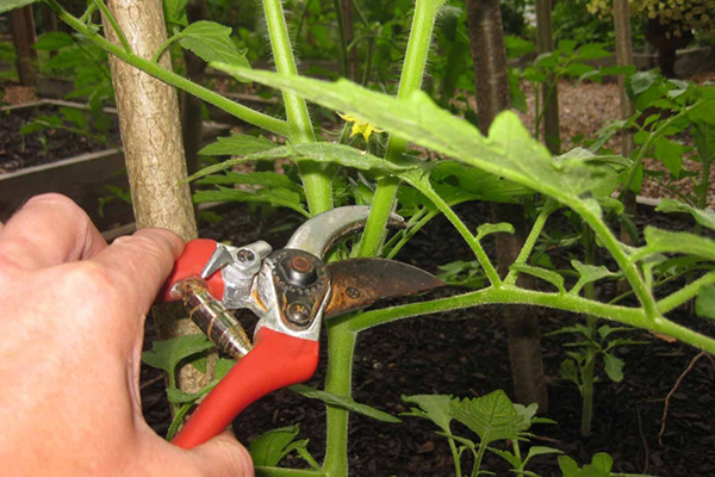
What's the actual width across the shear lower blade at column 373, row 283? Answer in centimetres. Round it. Roughly 2 cm
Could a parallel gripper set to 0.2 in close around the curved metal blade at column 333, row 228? No
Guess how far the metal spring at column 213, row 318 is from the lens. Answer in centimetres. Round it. Roughly 48 cm
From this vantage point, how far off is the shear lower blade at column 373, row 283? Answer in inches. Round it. Roughly 20 in
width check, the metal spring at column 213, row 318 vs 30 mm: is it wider No
